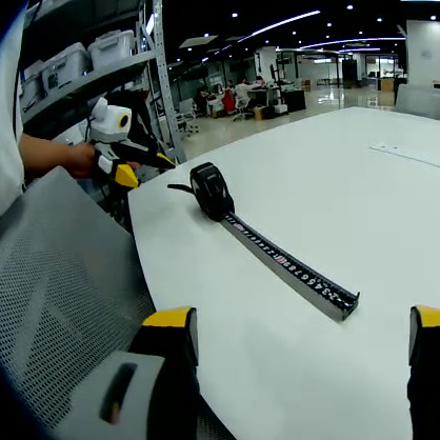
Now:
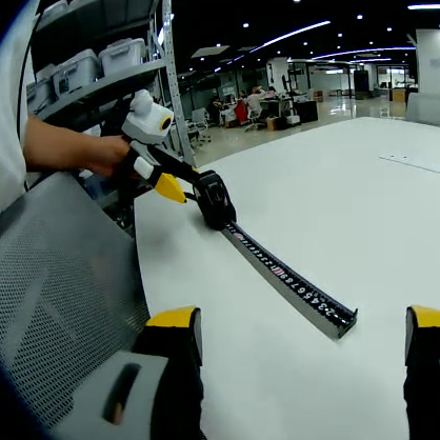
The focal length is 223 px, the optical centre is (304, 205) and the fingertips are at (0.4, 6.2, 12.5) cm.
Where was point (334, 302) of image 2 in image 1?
[337, 286]
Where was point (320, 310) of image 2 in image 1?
[324, 294]
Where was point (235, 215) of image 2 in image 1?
[233, 206]
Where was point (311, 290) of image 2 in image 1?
[313, 276]
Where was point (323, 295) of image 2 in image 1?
[326, 280]
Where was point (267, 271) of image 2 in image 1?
[270, 259]
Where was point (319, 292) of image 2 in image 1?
[322, 278]
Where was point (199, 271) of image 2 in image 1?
[201, 262]
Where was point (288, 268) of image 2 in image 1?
[290, 256]
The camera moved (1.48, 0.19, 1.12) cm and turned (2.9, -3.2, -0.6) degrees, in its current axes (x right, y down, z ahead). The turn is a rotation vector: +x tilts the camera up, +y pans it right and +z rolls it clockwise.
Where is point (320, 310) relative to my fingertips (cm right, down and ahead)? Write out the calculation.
In image 1: (324, 294)
Lens distortion: large, but it has little effect on this depth
Without the rotation = (324, 294) rotated by (-2.9, 3.2, 0.6) degrees = (336, 308)
Disparity in x = 336 - 320 = 16 px
Pixels from centre = 336 - 304 = 32 px
Depth = (focal length * move right - pixels from centre * move ahead) / disparity = (223 * 1.48 - 32 * 1.12) / 16 = (330.04 - 35.84) / 16 = 294.2 / 16 = 18.4 cm
Right of the camera: about 1.4 cm
Down from the camera: about 9.4 cm
Offset = (right, down, depth) - fingertips = (1.4, 9.4, 18.4) - (0.4, 6.2, 12.5) = (1.0, 3.2, 5.9) cm
Is that point where the fingertips would close? no
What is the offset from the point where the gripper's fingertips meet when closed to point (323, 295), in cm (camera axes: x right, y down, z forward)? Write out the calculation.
In image 1: (326, 280)
Lens distortion: small
Without the rotation = (326, 280) rotated by (-2.9, 3.2, 0.6) degrees = (338, 294)
Disparity in x = 338 - 323 = 15 px
Pixels from centre = 338 - 304 = 34 px
Depth = (focal length * move right - pixels from centre * move ahead) / disparity = (223 * 1.48 - 34 * 1.12) / 15 = (330.04 - 38.08) / 15 = 291.96 / 15 = 19.5 cm
Right of the camera: about 1.7 cm
Down from the camera: about 8.3 cm
Offset = (right, down, depth) - fingertips = (1.7, 8.3, 19.5) - (0.4, 6.2, 12.5) = (1.3, 2.1, 7.0) cm
Is that point where the fingertips would close? no
